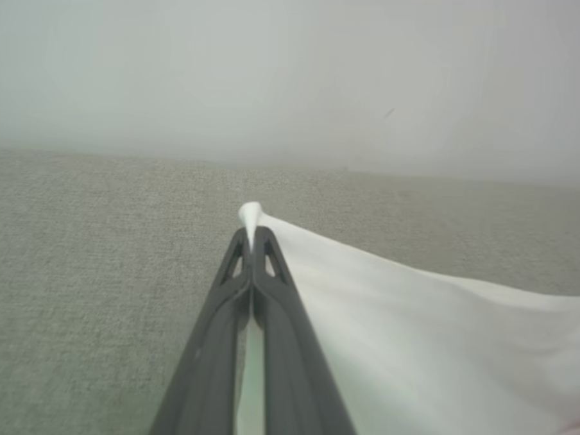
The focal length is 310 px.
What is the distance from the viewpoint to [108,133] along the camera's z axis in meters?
0.342

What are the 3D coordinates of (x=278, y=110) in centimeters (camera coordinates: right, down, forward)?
(-1.3, -12.4, 36.6)

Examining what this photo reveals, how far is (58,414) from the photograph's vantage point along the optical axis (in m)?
0.094

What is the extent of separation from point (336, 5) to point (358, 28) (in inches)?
1.29

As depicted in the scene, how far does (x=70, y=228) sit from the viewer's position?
0.502 feet

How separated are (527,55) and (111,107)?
1.532 feet

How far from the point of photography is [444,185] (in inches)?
11.09

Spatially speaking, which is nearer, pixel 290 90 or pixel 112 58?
pixel 112 58

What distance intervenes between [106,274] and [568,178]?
652mm

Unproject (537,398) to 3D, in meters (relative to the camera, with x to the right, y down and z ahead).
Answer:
(0.124, 0.091, 0.162)

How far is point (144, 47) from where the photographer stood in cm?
29.4

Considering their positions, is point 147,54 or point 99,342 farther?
point 147,54

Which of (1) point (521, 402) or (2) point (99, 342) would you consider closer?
(2) point (99, 342)

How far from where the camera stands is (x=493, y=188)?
0.298 meters

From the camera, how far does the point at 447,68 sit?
0.371 meters

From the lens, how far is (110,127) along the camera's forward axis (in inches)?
13.32

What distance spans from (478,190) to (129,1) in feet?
1.160
